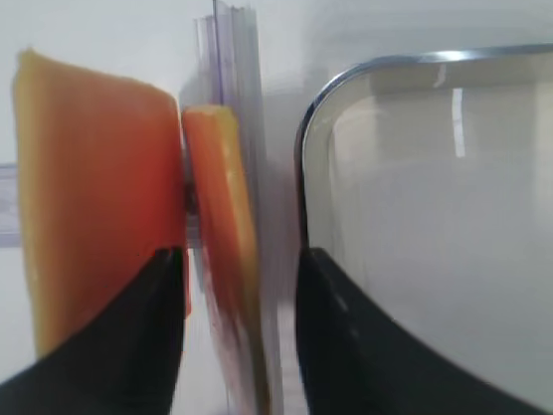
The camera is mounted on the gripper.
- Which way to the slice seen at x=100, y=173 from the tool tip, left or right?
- left
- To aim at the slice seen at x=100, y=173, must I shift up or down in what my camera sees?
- up
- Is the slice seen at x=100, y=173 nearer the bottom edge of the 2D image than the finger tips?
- no
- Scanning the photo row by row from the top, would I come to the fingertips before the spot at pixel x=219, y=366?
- yes
